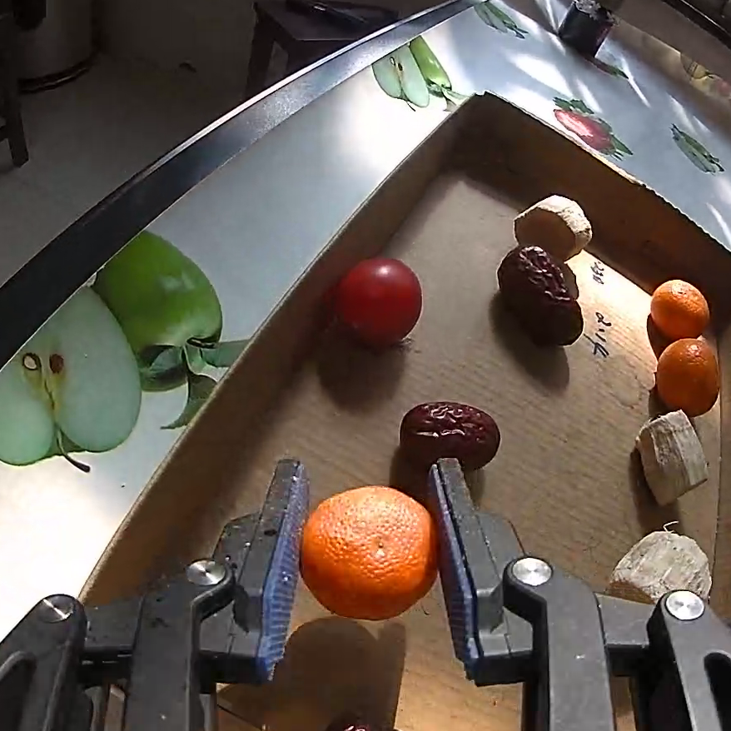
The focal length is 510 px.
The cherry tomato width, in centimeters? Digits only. 2.9
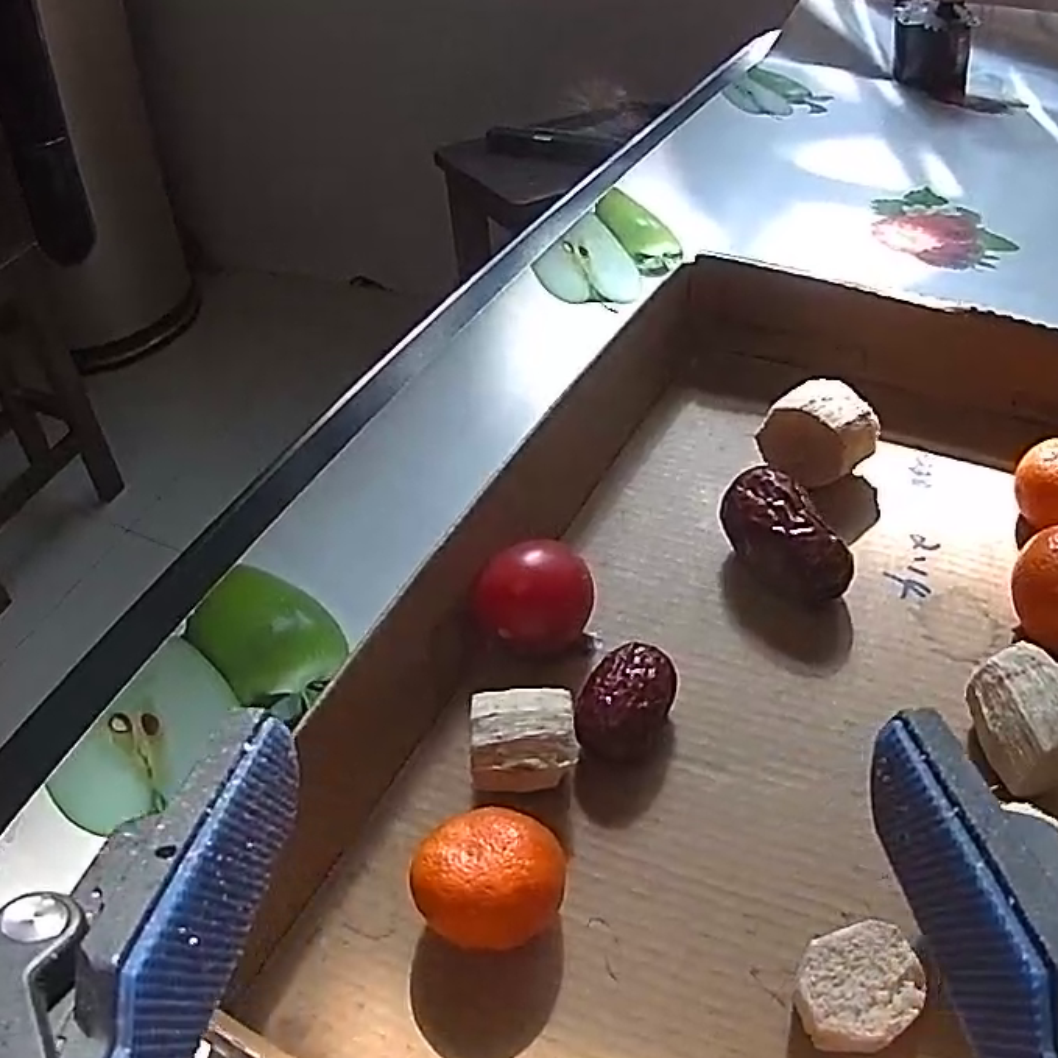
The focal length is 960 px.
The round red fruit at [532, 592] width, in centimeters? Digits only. 3.0
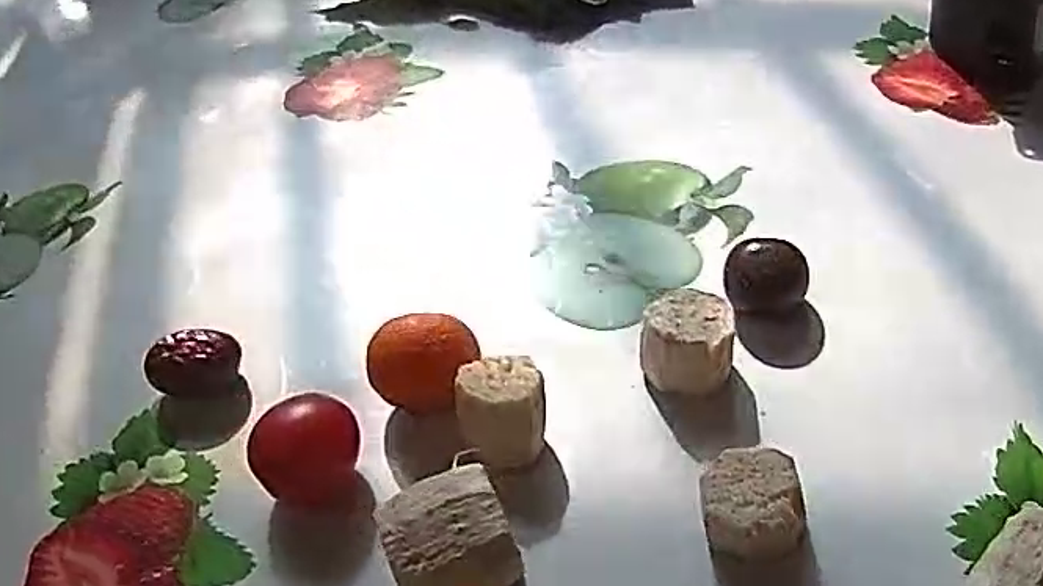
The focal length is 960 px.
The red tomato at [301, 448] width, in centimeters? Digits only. 3.0
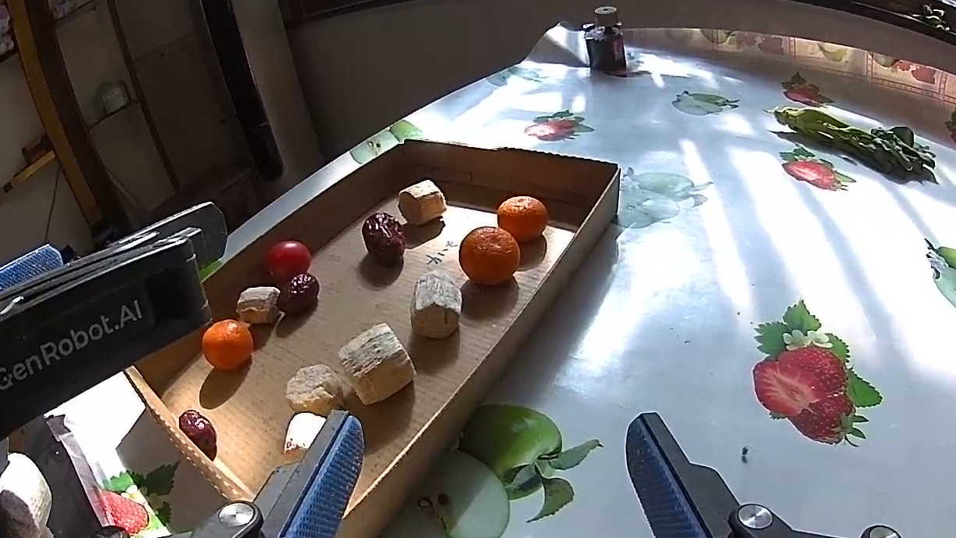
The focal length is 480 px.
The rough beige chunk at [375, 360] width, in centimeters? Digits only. 3.0
